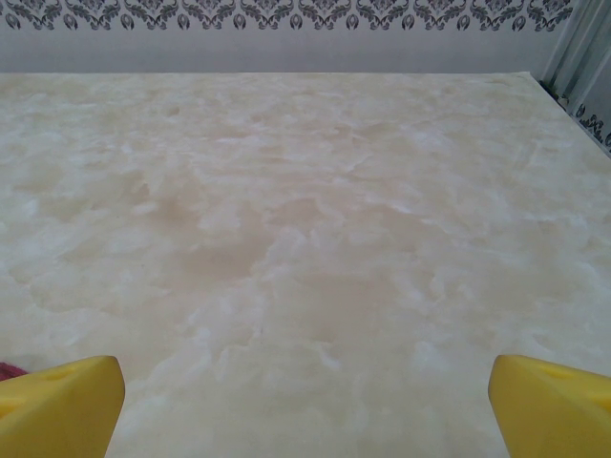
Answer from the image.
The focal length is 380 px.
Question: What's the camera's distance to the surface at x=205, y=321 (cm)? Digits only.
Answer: 19.9

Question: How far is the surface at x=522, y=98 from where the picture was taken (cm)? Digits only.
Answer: 37.6

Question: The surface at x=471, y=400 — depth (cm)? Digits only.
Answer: 17.2

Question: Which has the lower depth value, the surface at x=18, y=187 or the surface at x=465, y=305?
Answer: surface at x=465, y=305

